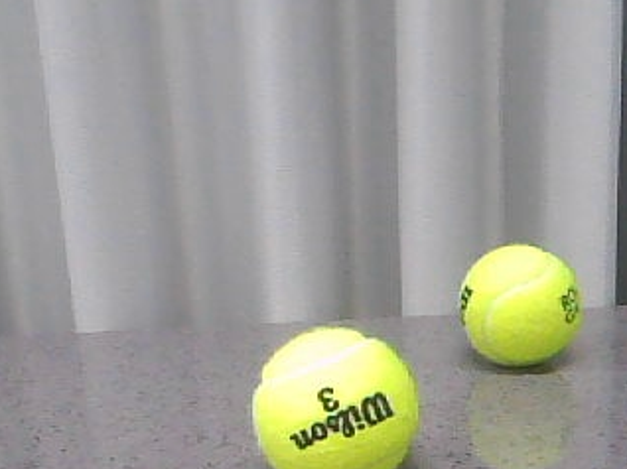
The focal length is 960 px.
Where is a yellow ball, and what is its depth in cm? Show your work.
Pixel: (334, 408)
Edges: (253, 410), (418, 410)
Size in the image = 418 - 253 = 165 px
Real size ≈ 6.7 cm
Distance from the camera = focal length · real size / size in the image = 960 · 6.7 / 165 = 39.0 cm
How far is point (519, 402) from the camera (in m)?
0.496
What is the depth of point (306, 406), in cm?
37.3
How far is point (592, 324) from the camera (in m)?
0.631
